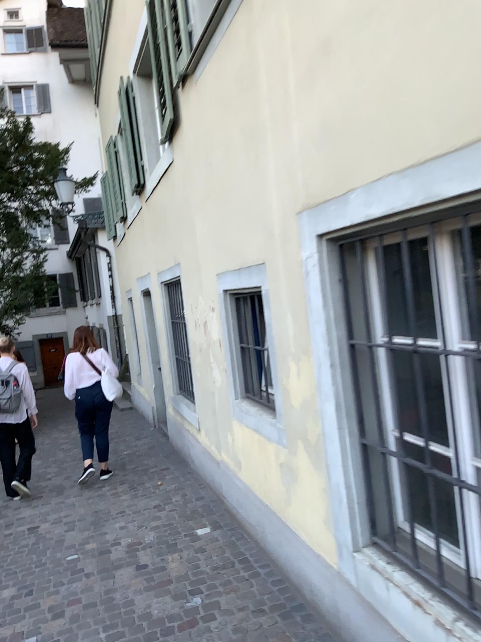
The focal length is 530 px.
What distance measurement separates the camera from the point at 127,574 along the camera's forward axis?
3379mm

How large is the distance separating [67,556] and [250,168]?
9.71 ft

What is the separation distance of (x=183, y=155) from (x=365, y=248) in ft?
8.60

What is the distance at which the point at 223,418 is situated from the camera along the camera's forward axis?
4176mm

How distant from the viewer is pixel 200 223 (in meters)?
4.05

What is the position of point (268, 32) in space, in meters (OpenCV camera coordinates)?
(0.13, -1.30, 2.47)

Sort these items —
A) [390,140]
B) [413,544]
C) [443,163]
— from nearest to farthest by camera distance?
[443,163]
[390,140]
[413,544]

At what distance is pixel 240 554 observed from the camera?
3445 millimetres

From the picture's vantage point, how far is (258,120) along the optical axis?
2.71 meters

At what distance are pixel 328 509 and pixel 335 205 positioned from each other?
4.46 ft

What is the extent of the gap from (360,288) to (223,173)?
151cm

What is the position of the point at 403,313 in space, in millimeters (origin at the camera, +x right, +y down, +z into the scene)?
(642, -2, 2088)

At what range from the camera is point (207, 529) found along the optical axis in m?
3.93

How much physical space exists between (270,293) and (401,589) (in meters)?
1.47

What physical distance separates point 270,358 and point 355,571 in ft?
3.79

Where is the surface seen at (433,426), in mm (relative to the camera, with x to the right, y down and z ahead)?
(729, 422, 2004)

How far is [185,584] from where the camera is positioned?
314cm

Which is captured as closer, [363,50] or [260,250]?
[363,50]

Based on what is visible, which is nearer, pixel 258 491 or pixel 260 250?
pixel 260 250

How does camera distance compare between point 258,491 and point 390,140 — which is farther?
point 258,491

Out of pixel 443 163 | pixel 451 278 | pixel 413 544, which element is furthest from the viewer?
pixel 413 544

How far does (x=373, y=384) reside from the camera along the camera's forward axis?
2.23 meters

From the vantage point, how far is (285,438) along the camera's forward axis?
2896mm
